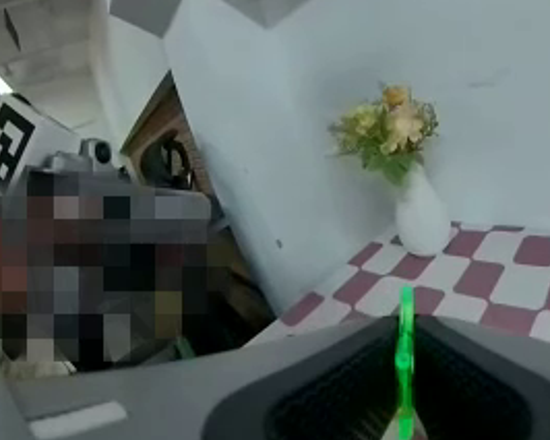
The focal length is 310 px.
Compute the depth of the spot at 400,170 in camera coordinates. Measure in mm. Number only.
437
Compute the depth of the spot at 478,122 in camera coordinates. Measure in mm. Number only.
437
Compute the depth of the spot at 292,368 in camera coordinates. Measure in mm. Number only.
87
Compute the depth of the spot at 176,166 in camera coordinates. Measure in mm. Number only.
1076
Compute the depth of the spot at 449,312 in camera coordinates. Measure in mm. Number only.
399
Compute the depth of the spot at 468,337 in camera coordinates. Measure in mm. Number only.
85
